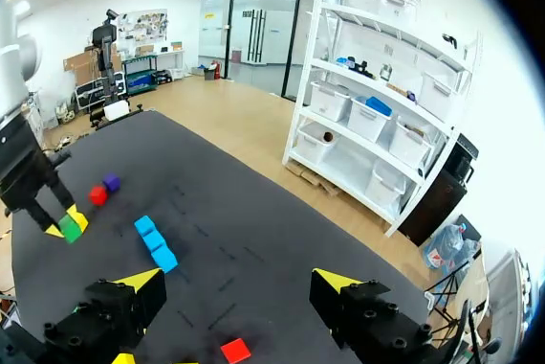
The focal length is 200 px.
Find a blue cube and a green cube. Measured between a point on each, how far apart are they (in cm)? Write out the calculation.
Blue cube: pixel (165, 260), depth ≈ 29.4 cm
Green cube: pixel (72, 227), depth ≈ 30.0 cm
Offset in the image plane ≈ 23.3 cm
Depth offset = 30.0 - 29.4 = 0.6 cm
Distance = √(offset in the image plane² + depth offset²) = √(23.3² + 0.6²) = 23.3 cm
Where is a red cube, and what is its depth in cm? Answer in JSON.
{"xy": [235, 351], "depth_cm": 21.2}
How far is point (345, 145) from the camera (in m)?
1.707
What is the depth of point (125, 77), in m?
2.890
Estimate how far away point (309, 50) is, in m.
1.062
